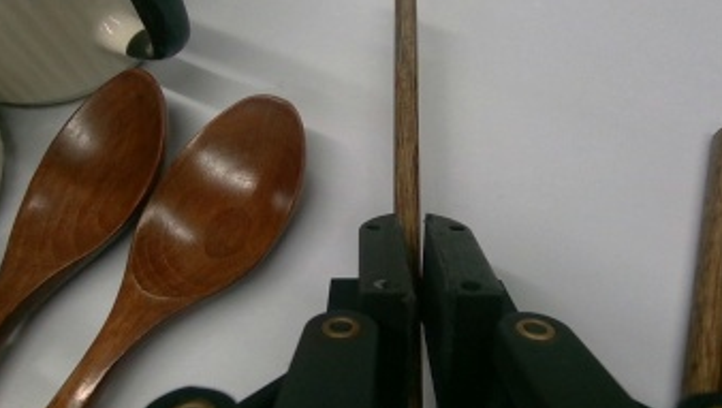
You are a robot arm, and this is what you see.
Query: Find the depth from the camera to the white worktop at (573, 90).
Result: 15.9 centimetres
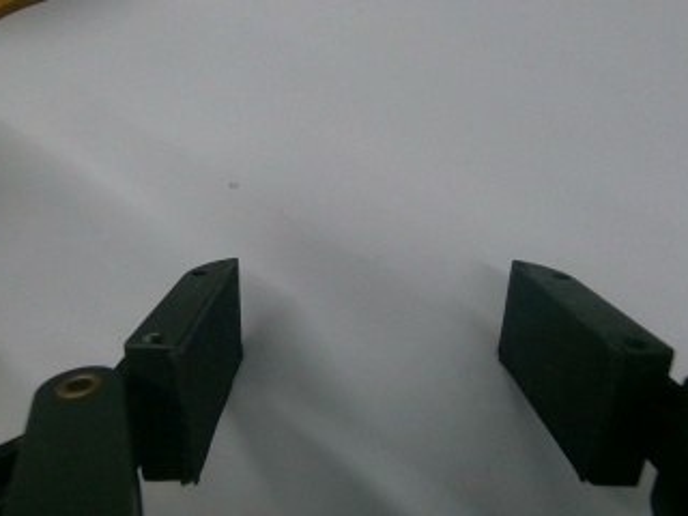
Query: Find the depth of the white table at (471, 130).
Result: 14.0 centimetres
